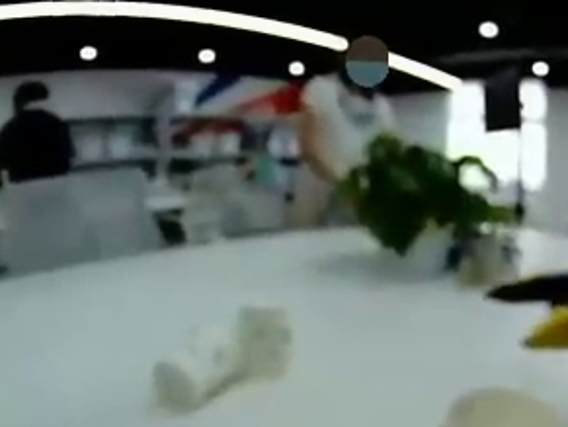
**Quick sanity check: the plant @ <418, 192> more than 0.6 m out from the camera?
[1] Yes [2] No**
1

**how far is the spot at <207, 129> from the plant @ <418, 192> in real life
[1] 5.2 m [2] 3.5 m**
1

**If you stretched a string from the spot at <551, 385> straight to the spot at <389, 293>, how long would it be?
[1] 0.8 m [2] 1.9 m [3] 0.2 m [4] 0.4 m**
4

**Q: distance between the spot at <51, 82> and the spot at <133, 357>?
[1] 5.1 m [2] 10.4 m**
1

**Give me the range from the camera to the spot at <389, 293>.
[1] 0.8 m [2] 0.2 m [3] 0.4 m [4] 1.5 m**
1

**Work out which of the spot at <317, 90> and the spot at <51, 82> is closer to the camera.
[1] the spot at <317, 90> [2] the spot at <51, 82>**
1

